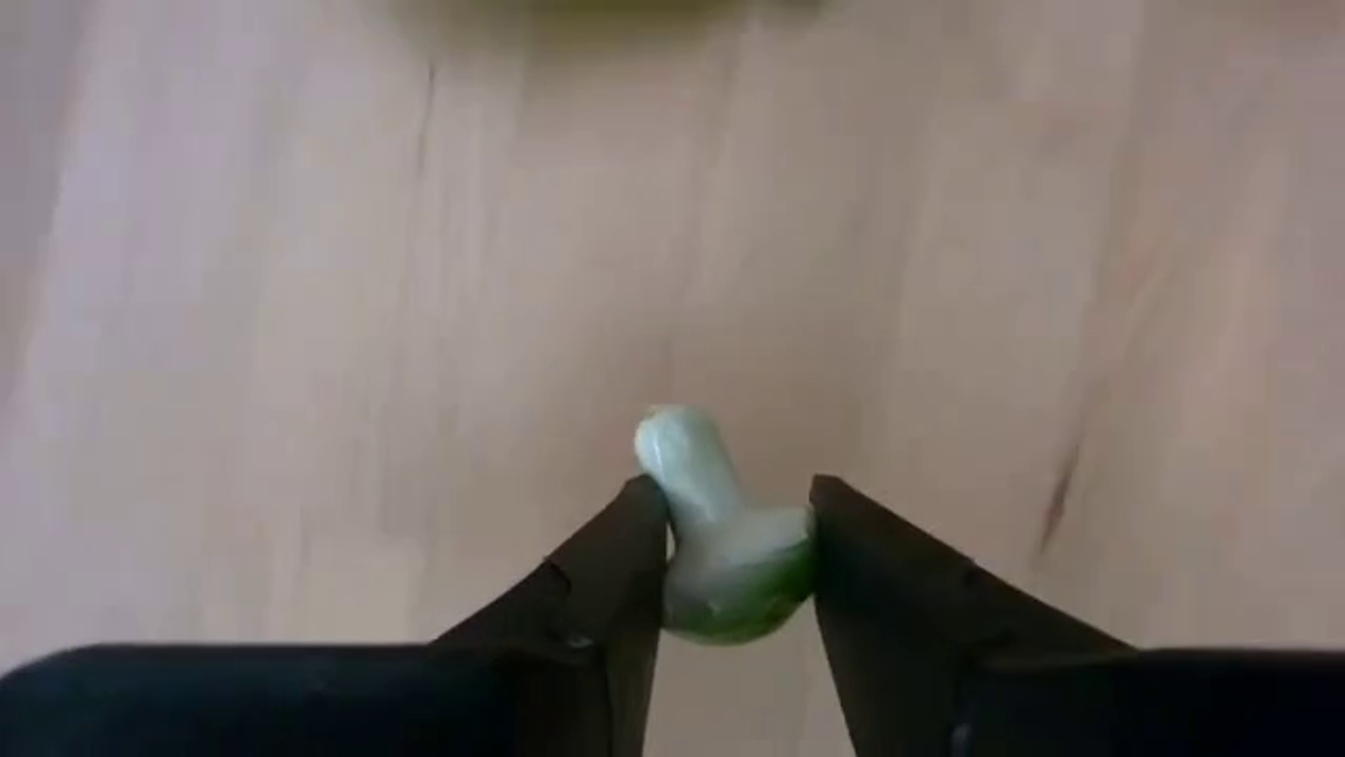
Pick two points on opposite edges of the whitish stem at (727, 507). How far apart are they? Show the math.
Physical span ≈ 3.2 cm
Endpoints: (713, 421), (750, 640)
Span in pixels = √((750 - 713)² + (640 - 421)²) = 222 px
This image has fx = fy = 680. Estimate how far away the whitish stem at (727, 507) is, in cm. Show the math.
Distance = focal length · physical span / span in pixels = 680 · 3.2 / 222 = 9.8 cm
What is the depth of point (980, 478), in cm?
15.9
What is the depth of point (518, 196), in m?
0.151
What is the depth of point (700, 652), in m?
0.156
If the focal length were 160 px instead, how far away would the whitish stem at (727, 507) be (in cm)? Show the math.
Distance = focal length · physical span / span in pixels = 160 · 3.2 / 222 = 2.3 cm
